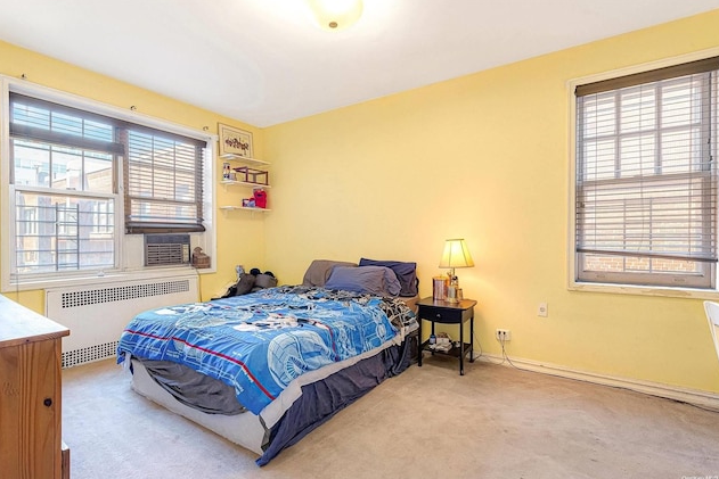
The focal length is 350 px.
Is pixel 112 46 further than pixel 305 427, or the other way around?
pixel 112 46

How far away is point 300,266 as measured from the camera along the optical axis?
15.0 feet

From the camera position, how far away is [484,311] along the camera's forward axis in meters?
3.28

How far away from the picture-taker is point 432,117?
11.7 ft

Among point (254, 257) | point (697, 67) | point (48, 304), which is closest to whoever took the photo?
point (697, 67)

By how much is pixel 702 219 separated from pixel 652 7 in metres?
1.50

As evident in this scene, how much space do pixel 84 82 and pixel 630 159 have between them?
470 cm

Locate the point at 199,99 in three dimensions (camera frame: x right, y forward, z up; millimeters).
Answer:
(-1750, 3884, 1539)

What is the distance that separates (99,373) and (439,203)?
11.0 feet

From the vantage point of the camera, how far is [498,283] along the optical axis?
322 cm

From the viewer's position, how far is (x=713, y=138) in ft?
8.10

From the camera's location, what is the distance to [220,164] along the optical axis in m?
4.37

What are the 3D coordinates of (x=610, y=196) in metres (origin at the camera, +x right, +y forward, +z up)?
(1.99, 2.83, 0.35)

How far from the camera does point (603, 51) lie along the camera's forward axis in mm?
2788

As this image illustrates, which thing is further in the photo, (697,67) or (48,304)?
(48,304)

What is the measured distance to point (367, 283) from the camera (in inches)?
132

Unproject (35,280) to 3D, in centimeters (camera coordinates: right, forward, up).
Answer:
(-275, 301, -35)

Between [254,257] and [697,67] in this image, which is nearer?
[697,67]

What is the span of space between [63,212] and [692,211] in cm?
512

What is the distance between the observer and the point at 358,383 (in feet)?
8.23

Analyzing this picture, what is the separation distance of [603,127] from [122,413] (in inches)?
160

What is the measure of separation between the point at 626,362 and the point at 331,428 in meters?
2.26

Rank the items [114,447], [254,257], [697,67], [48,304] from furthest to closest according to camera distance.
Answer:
[254,257]
[48,304]
[697,67]
[114,447]
